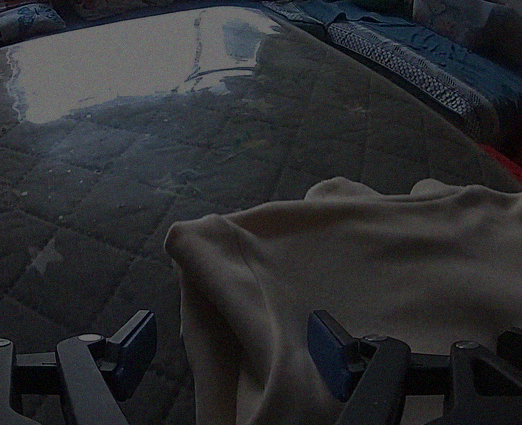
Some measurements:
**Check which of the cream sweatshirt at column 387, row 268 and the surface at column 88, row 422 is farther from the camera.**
cream sweatshirt at column 387, row 268

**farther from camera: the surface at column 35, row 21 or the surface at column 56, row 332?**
surface at column 35, row 21

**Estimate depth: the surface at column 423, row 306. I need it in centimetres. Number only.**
17.8

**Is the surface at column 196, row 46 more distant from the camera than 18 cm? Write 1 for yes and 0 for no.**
1

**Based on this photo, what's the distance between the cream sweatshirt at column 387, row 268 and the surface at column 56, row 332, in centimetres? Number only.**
16.0

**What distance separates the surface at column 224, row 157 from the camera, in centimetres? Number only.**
28.4

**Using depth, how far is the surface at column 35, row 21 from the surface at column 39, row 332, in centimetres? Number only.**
158.6

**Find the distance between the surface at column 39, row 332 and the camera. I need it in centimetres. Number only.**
17.0

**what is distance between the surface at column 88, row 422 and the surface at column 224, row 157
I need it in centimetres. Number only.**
23.3

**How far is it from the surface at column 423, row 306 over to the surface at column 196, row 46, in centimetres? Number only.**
37.7

